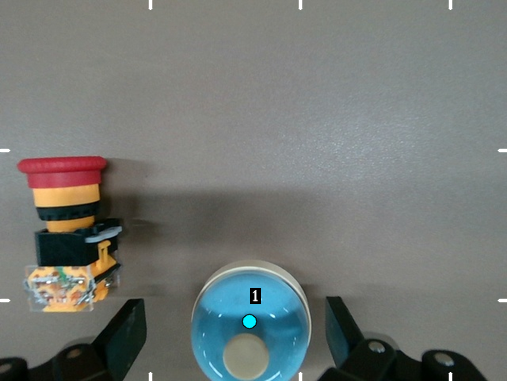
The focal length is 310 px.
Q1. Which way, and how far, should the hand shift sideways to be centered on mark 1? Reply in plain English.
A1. Taken left-right from the claw, mark 1 is located 8 mm to the right.

